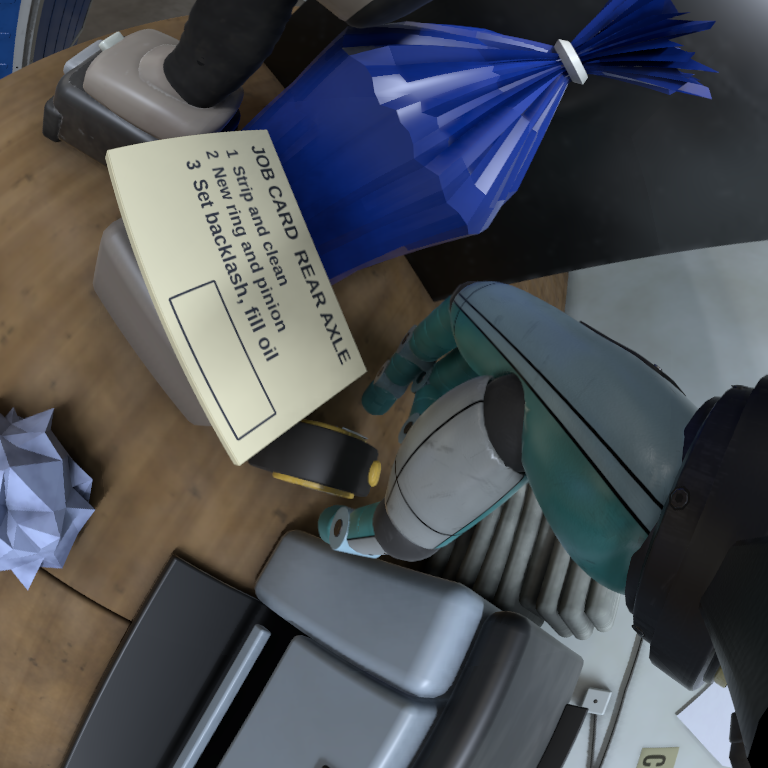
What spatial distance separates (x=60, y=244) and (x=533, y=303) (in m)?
0.238

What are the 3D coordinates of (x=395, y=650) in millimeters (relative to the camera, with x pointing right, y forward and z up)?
(5, 132, -118)

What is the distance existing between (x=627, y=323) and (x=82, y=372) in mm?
916

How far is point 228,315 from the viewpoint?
0.401 ft

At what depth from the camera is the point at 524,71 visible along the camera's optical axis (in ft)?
0.385

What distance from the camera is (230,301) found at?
0.404 feet

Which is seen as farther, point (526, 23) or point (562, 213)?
point (562, 213)

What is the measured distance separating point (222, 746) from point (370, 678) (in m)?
0.174

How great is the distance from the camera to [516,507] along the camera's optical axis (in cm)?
33.7

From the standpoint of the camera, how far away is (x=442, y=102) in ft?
0.402

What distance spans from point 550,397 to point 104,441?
210mm

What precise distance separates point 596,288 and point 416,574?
94.7 cm

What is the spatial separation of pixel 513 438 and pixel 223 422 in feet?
0.308

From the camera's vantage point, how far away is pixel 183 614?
166 millimetres

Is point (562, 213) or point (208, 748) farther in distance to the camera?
point (562, 213)

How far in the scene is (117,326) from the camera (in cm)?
16.8

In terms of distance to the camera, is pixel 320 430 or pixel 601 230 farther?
pixel 601 230

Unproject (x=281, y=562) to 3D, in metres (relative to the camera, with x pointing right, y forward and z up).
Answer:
(-0.066, 0.211, -0.115)

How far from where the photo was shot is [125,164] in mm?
90

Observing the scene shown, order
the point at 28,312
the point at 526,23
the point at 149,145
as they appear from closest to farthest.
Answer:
1. the point at 149,145
2. the point at 28,312
3. the point at 526,23

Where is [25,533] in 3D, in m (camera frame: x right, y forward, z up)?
(-0.145, 0.088, -0.061)

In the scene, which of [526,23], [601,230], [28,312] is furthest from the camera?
[601,230]

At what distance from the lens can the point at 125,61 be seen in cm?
10.2
